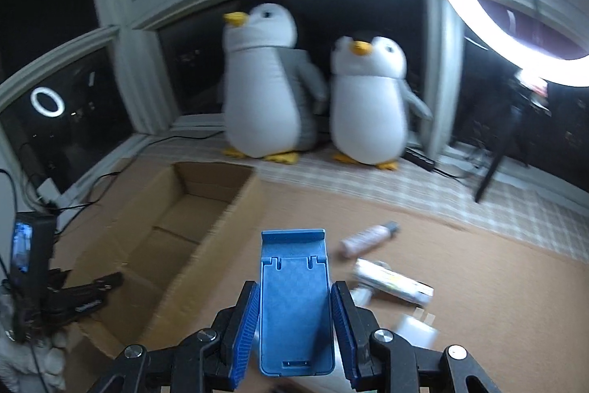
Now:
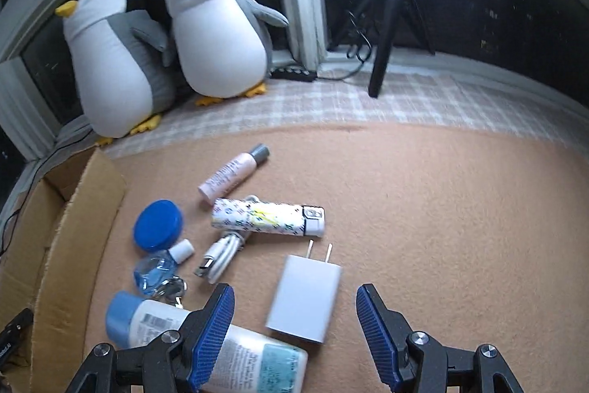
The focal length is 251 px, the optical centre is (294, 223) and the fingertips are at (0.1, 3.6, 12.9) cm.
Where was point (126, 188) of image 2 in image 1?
[264, 212]
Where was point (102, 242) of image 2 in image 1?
[235, 250]
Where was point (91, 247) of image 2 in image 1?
[227, 253]
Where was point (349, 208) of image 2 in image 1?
[445, 292]
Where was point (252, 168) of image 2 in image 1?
[385, 240]
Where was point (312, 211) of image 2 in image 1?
[424, 288]
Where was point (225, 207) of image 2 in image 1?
[364, 265]
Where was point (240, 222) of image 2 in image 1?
[374, 280]
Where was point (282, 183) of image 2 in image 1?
[403, 258]
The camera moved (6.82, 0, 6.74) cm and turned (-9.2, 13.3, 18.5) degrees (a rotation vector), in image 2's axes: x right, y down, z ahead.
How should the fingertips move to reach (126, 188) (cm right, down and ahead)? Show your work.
Match in image 1: (264, 212)
Lens distortion: too large to triangulate
Depth by eye: about 24.3 cm
Right of the camera: about -19.6 cm
Down from the camera: about -4.1 cm
From the fingertips = (right, down, depth) - fingertips = (-19.6, -4.1, 24.3) - (0.1, 3.6, 12.9) = (-19.7, -7.7, 11.4) cm
Between the fingers? no
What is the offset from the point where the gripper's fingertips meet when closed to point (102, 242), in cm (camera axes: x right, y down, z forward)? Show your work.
Match in image 1: (235, 250)
Lens distortion: too large to triangulate
Depth by eye: about 19.6 cm
Right of the camera: about -19.1 cm
Down from the camera: about 1.8 cm
From the fingertips = (right, down, depth) - fingertips = (-19.1, 1.8, 19.6) - (0.1, 3.6, 12.9) = (-19.2, -1.8, 6.7) cm
Between the fingers? no
